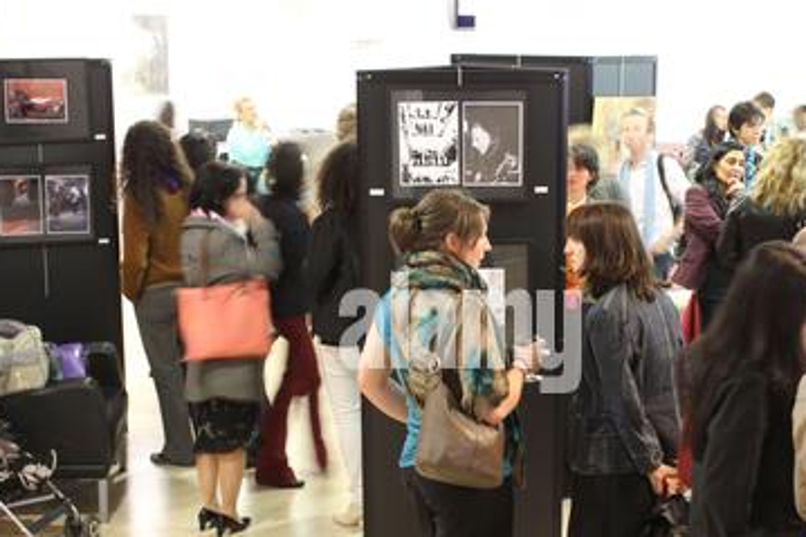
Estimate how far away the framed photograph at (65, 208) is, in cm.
623.8
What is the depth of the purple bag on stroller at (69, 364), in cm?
568.0
